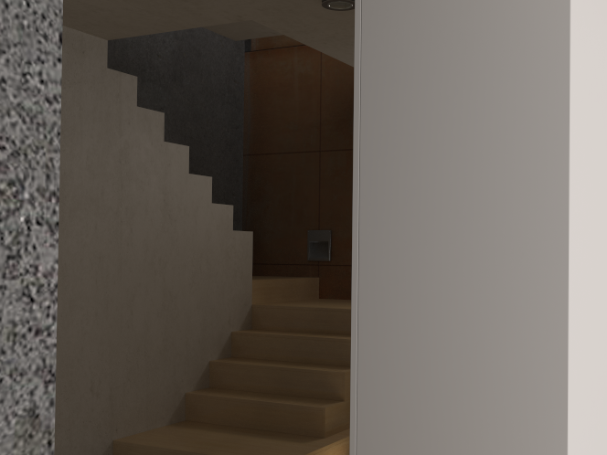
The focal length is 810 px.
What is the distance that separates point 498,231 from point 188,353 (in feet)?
12.1

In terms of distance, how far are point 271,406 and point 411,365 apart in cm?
301

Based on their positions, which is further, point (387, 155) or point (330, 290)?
point (330, 290)

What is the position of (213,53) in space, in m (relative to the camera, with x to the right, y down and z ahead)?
(-0.76, -1.48, 6.98)

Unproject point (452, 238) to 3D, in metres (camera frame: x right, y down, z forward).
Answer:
(0.39, 0.03, 2.10)

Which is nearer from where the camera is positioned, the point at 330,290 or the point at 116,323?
the point at 116,323

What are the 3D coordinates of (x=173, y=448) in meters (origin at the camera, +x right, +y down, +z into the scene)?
(-0.73, 1.24, 4.61)

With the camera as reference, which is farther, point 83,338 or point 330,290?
point 330,290

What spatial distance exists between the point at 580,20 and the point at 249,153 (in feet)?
17.7

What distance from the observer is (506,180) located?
2.03 m

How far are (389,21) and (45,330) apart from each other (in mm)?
2052

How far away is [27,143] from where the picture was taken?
0.28 m

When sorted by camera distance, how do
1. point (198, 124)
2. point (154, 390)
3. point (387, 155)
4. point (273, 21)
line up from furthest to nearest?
point (198, 124) > point (154, 390) > point (273, 21) > point (387, 155)

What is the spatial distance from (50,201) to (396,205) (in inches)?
76.1

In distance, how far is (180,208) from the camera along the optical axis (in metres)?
5.35

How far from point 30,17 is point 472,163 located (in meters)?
1.88

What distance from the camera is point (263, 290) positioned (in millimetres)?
6170

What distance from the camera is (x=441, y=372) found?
211 cm

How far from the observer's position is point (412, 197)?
7.10 feet

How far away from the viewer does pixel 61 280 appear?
4.49 m

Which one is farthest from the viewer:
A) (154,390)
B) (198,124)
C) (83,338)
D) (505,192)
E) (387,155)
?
(198,124)

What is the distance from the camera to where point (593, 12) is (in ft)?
7.27

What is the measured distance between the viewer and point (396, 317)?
7.14ft
